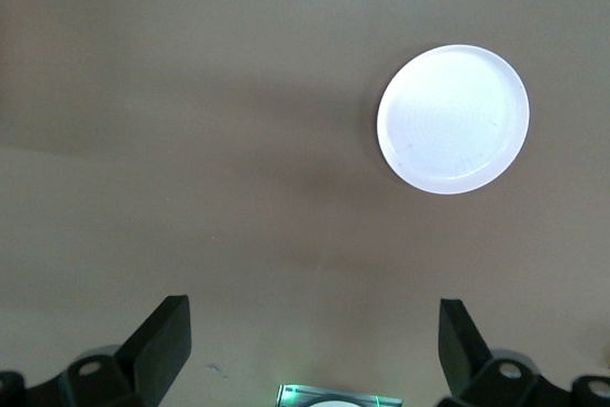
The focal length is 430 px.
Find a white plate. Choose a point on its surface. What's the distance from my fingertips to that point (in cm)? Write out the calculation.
Where the fingertips would meet: pixel (318, 308), depth ≈ 16.4 cm
White plate: pixel (455, 107), depth ≈ 52.4 cm
Ahead = object depth − fingertip depth = 52.4 − 16.4 = 36.0 cm
Right of the fingertips ≈ 14.5 cm
Down from the fingertips ≈ -11.7 cm
Distance = √(ahead² + right² + down²) = √(36.0² + 14.5² + (-11.7)²) = 40.5 cm
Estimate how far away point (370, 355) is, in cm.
64.3
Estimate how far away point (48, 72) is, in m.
0.500
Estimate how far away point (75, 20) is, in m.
0.483
